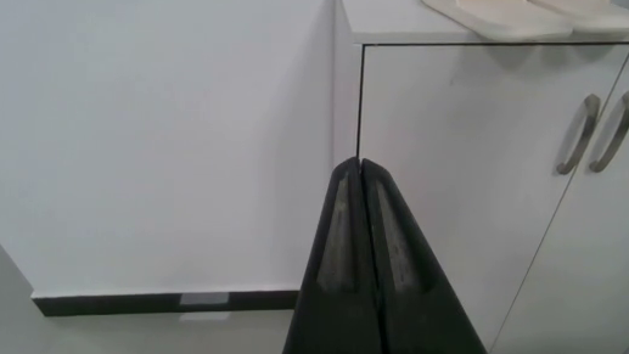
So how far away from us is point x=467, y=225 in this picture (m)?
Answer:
0.345 meters
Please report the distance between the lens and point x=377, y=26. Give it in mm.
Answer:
241 millimeters
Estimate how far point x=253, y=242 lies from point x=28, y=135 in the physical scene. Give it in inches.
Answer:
12.7 inches
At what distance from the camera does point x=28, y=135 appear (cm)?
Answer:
50.4 centimeters
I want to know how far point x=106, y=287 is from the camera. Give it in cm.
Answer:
69.3 centimeters
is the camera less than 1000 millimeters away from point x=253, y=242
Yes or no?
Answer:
yes
